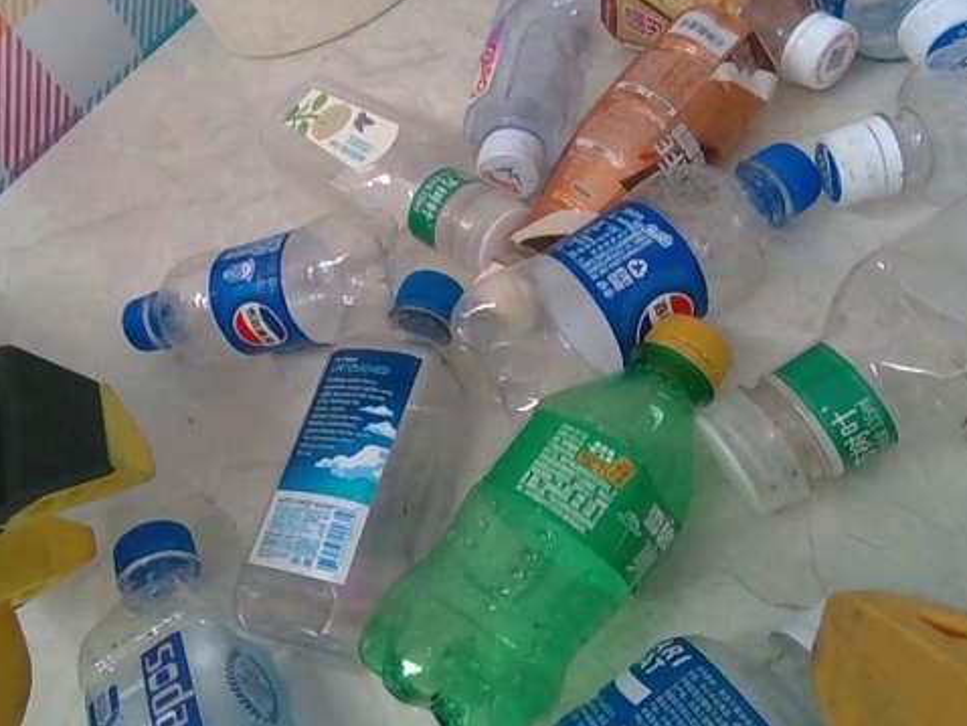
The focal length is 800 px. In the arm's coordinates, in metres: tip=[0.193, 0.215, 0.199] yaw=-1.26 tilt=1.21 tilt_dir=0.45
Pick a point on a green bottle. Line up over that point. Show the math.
Green bottle: pixel (547, 553)
Going straight down, the gripper lands: below the image
Error right in the image ≈ -0.007 m
Error up in the image ≈ 0.074 m
Image right, in the arm's axes = (cos(yaw), sin(yaw)) = (cos(-1.26), sin(-1.26)) = (0.306, -0.952)
Image up, in the arm's axes = (-sin(yaw), cos(yaw)) = (0.952, 0.306)
Move = error right × image right + error up × image up = -0.007 × (0.306, -0.952) + 0.074 × (0.952, 0.306) = (0.068, 0.029) m
New position = tip + move = (0.193, 0.215) + (0.068, 0.029) = (0.261, 0.244) m
Distance to move = √(0.068² + 0.029²) = 0.074 m
Already lined up (within 0.02 m)? 0.074 ≥ 0.02, so no
